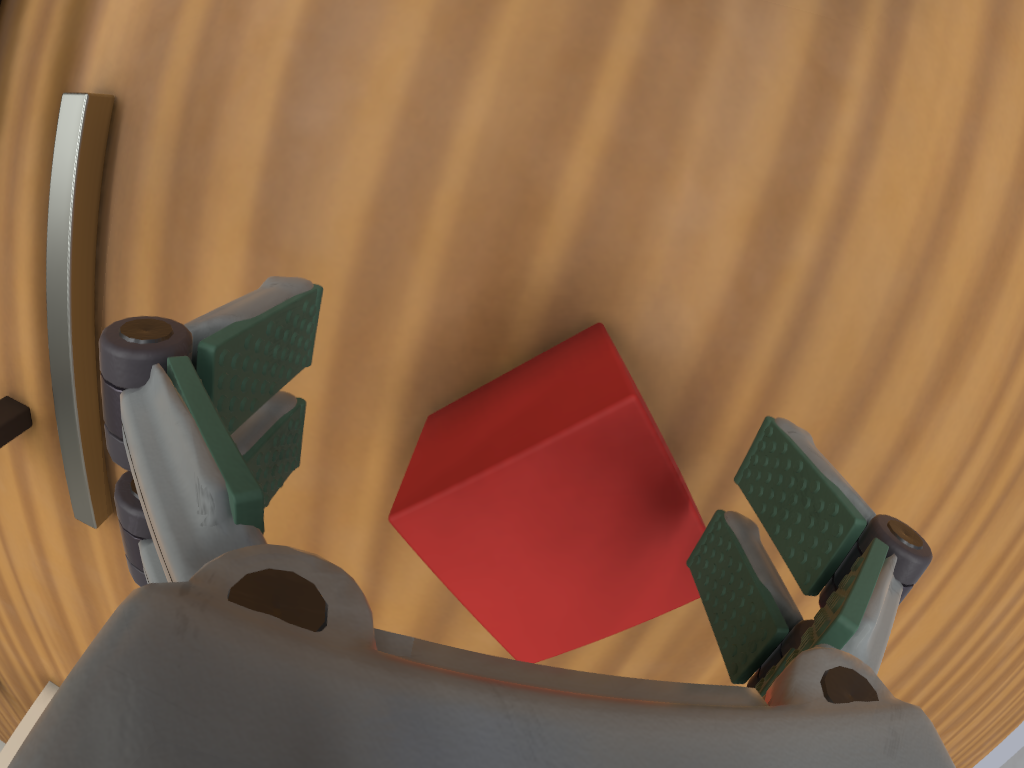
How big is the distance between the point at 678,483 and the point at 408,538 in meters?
0.090

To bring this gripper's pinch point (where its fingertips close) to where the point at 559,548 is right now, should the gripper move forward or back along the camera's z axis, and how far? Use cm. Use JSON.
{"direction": "forward", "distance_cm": 3.9}

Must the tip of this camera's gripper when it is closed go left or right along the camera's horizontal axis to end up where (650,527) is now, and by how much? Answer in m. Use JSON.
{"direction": "right", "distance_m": 0.042}

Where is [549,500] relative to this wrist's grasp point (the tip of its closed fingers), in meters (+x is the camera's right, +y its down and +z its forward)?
(0.008, 0.022, 0.032)

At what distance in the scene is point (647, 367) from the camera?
0.227 meters

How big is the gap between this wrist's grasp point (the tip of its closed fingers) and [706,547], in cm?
5.9

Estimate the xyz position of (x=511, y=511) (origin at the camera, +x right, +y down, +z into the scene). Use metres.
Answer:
(0.000, 0.040, 0.162)

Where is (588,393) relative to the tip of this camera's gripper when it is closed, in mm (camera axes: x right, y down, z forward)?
(20, -12, 35)

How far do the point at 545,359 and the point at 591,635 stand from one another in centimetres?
11.2

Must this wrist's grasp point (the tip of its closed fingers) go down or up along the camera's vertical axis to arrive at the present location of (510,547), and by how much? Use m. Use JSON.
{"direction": "down", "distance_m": 0.039}

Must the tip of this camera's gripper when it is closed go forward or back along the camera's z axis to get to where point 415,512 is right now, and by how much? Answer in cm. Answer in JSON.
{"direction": "forward", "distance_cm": 3.5}

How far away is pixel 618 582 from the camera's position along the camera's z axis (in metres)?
0.173

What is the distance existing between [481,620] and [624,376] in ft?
0.341

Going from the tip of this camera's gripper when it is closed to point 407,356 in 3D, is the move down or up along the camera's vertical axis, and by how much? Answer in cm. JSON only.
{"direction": "up", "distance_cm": 2.7}

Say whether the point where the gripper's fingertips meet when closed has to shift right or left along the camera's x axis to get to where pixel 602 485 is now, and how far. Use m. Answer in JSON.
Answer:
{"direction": "right", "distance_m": 0.024}

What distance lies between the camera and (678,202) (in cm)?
19.9

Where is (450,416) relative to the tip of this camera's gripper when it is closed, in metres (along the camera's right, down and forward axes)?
(-0.030, -0.001, 0.090)

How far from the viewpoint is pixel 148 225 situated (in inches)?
8.12

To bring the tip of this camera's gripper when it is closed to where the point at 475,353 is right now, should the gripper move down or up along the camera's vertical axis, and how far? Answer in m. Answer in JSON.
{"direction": "up", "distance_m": 0.028}

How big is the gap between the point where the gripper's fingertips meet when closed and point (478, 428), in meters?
0.063
